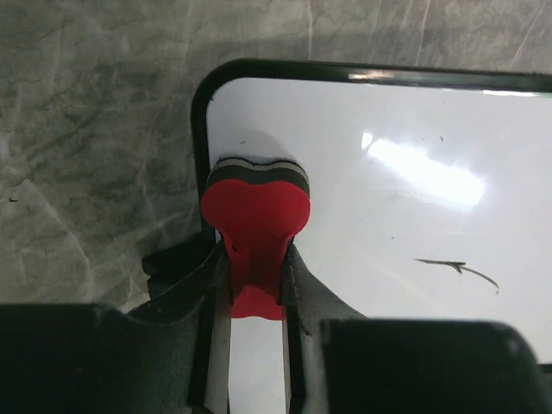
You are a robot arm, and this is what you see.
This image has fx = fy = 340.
Operator: The red eraser near (255,207) — depth? Give it in inches. Just the number.
Robot: 4.6
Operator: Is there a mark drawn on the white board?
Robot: Yes, a dark line.
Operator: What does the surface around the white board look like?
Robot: Grey and marbled, with pale streaks.
Operator: checking depth order, the spot at pixel (278,30) or the spot at pixel (197,136) nearer the camera?
Robot: spot at pixel (197,136)
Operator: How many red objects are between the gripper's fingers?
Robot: One.
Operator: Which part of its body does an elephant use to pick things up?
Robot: Its trunk.
